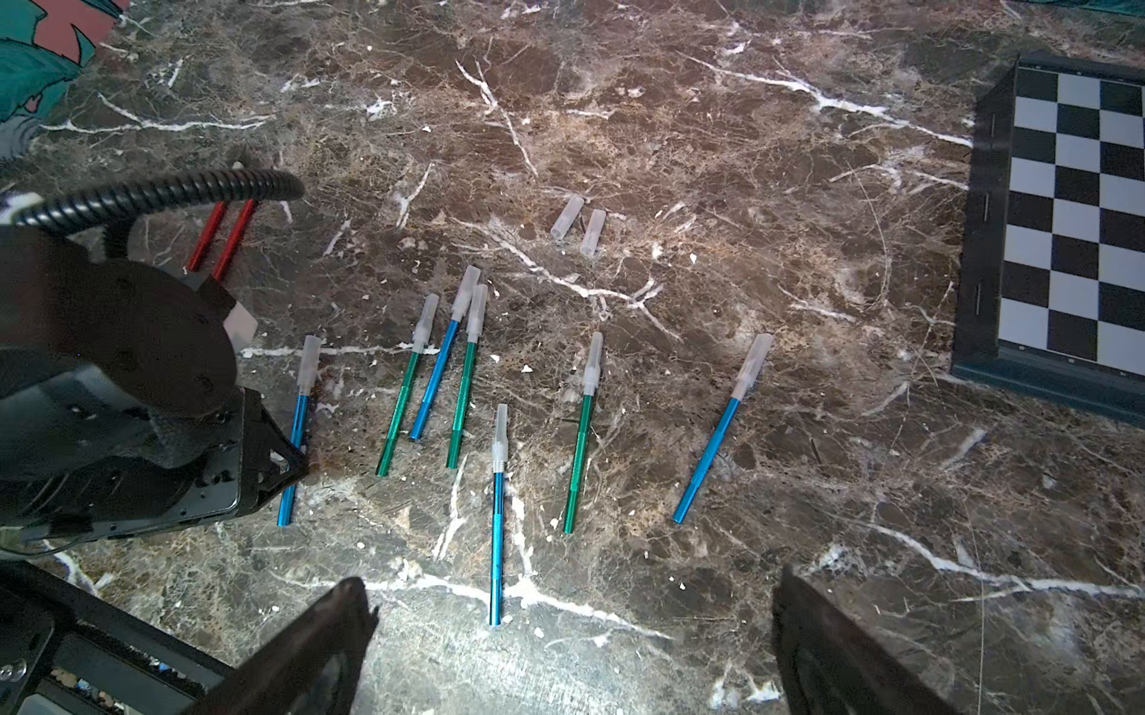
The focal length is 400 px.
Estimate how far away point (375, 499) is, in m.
0.31
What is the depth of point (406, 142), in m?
0.40
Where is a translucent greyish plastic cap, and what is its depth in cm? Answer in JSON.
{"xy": [308, 370], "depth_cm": 34.1}
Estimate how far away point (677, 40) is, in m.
0.40
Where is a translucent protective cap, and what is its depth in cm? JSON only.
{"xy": [765, 338], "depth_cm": 30.3}
